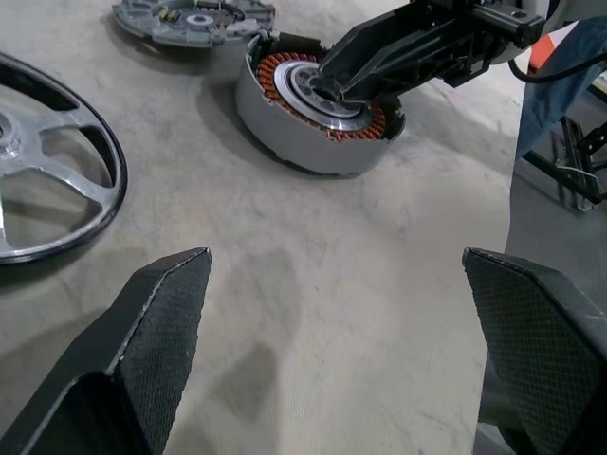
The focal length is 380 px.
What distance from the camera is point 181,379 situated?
8.0 cm

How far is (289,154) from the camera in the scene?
191mm

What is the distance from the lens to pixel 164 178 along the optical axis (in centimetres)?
16.3

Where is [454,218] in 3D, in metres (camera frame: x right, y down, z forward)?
(0.093, -0.006, 0.235)

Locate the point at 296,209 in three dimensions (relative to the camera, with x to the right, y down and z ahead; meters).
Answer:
(-0.005, -0.009, 0.186)

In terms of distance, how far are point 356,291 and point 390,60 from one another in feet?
0.375

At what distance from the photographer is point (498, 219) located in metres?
0.254

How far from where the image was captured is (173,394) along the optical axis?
0.075 metres

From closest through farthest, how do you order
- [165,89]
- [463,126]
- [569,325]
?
[569,325], [165,89], [463,126]

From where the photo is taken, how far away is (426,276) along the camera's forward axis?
19.3 centimetres

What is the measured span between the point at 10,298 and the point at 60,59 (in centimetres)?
13.3

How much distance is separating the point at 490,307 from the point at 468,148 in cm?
24.5

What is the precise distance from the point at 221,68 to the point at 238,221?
11.4 centimetres

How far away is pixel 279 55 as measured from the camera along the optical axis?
0.216 metres

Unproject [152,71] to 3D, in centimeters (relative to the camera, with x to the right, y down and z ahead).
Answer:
(-8.5, -8.7, 20.4)

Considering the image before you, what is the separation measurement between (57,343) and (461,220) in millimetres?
217

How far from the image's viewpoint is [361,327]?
16.0 centimetres

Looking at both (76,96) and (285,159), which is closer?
(76,96)

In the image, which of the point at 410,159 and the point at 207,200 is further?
the point at 410,159

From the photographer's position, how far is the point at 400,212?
217mm

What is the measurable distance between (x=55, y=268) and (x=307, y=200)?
11.4 cm

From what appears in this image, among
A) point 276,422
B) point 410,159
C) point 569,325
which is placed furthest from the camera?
point 410,159

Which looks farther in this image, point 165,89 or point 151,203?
point 165,89
